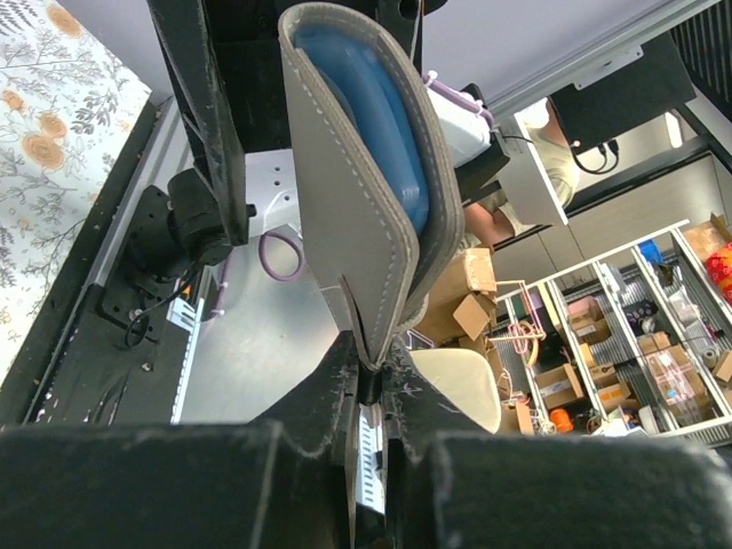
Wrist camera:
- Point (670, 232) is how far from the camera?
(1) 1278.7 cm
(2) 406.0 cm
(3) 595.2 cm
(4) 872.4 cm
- 2
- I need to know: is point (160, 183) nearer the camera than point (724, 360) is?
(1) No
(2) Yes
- 2
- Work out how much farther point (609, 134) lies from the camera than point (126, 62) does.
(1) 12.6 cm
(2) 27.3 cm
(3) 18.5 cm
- 3
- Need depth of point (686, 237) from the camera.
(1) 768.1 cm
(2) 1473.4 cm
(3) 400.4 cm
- 3
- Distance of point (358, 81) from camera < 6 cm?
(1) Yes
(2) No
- 2
